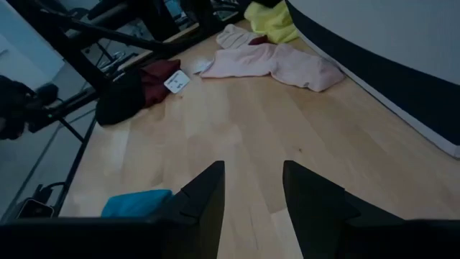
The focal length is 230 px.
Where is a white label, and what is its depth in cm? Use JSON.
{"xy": [177, 81], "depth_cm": 50.8}
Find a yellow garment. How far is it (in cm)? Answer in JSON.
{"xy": [270, 20], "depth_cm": 46.2}
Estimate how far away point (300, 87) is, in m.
0.349
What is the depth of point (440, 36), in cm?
14.2
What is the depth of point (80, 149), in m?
0.504
